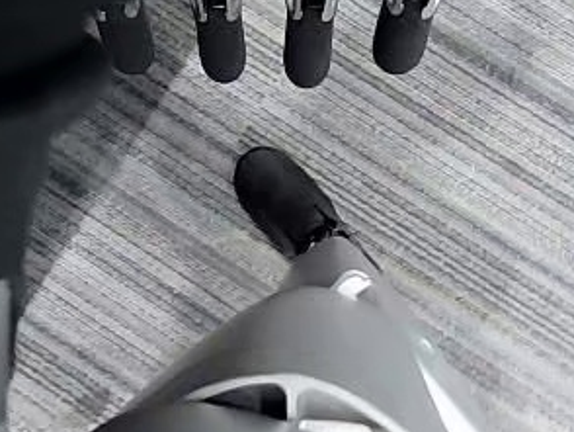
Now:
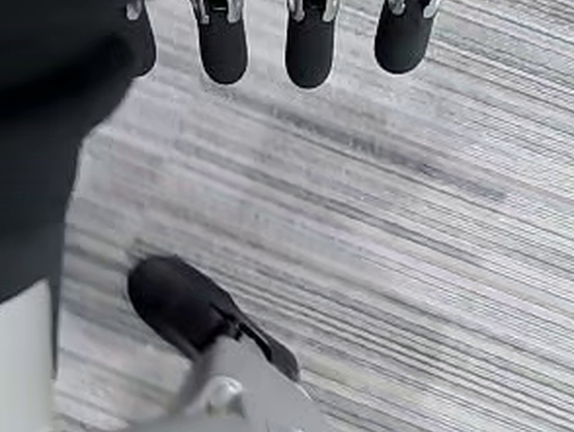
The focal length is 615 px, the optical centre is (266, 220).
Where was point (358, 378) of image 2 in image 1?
[441, 305]
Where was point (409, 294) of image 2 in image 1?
[511, 236]
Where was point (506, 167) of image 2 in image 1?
out of view
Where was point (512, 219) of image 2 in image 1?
out of view
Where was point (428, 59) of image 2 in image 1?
out of view
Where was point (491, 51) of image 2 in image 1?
out of view
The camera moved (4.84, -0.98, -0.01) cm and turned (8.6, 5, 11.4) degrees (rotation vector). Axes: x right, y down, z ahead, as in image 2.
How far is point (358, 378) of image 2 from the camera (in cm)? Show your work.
Same point in image 1: (441, 305)
Lens distortion: small
With the camera's turn undone = (441, 305) rotated by (-8.6, -5, -11.4) degrees = (411, 366)
Parallax in x = 411 - 358 = 53 px
Pixels from centre = 411 - 266 = 145 px
Depth = (focal length * move right - pixels from centre * move ahead) / parallax = (615 * 4.84 - 145 * (-0.01)) / 53 = (2976.6 - (-1.45)) / 53 = 2978.05 / 53 = 56.2 cm
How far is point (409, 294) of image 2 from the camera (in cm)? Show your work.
Same point in image 1: (511, 236)
Lens distortion: small
With the camera's turn undone = (511, 236) rotated by (-8.6, -5, -11.4) degrees = (460, 284)
Parallax in x = 460 - 409 = 51 px
Pixels from centre = 460 - 266 = 194 px
Depth = (focal length * move right - pixels from centre * move ahead) / parallax = (615 * 4.84 - 194 * (-0.01)) / 51 = (2976.6 - (-1.94)) / 51 = 2978.54 / 51 = 58.4 cm
